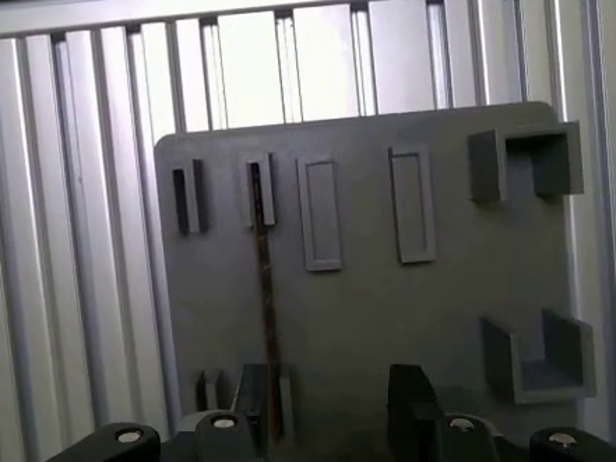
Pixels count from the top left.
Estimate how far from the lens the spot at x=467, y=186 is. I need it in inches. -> 11.2
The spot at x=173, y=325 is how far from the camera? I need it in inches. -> 11.2
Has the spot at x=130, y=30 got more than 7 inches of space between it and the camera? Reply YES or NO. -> YES
